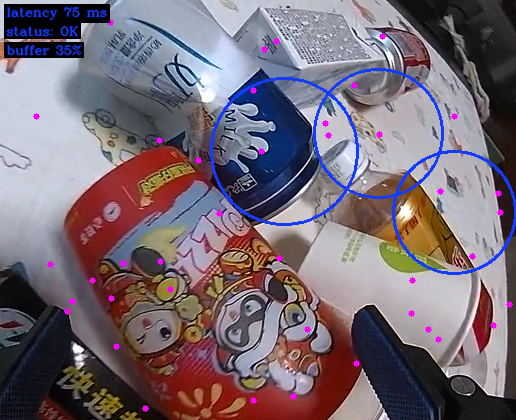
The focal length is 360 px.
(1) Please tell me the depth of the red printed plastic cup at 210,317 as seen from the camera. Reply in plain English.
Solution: That's 100mm.
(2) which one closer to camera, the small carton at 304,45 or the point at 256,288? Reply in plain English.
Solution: The point at 256,288 is closer to the camera.
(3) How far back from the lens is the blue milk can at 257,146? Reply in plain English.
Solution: Estimated at 133mm.
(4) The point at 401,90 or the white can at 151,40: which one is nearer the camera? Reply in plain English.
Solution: The white can at 151,40 is nearer the lens.
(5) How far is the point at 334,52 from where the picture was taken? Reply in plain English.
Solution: It's roughly 190mm from the lens.
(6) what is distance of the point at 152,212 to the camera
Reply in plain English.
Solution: It's roughly 107mm from the lens.
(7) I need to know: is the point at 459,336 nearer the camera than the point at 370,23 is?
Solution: Yes
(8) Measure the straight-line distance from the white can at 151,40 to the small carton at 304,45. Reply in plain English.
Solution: Somewhere around 87mm.
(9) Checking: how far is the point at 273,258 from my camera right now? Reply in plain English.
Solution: The depth is 120mm.
